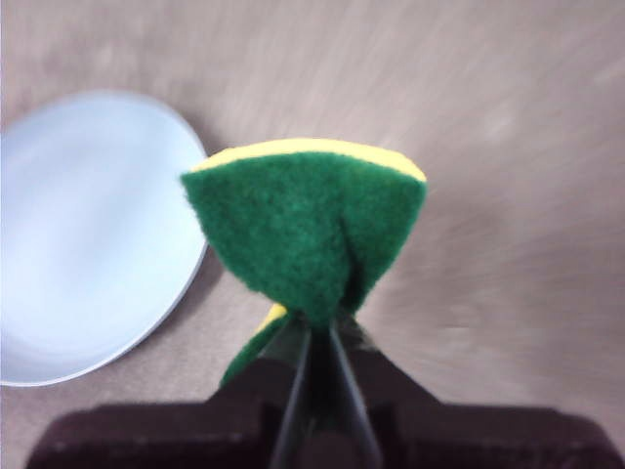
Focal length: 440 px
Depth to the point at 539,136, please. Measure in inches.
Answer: about 10.9 inches
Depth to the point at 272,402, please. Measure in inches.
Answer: about 3.1 inches
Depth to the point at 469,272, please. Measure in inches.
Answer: about 10.0 inches
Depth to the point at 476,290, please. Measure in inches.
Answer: about 9.8 inches
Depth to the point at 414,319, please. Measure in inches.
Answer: about 9.8 inches
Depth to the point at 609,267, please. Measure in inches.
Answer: about 9.5 inches
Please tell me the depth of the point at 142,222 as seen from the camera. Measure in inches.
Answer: about 11.5 inches
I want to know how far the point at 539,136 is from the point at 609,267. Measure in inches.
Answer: about 3.5 inches
